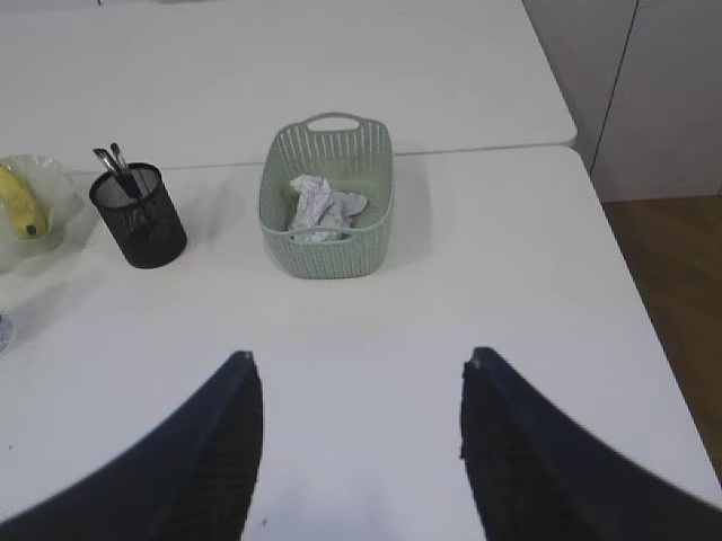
What's the depth of point (378, 156) in this frame? Round it. Reply in plain English.
Looks like 74 cm.
Point to the basket.
(327, 198)
Which is closer: point (316, 319), point (472, 124)? Reply in plain English.
Pretty sure it's point (316, 319).
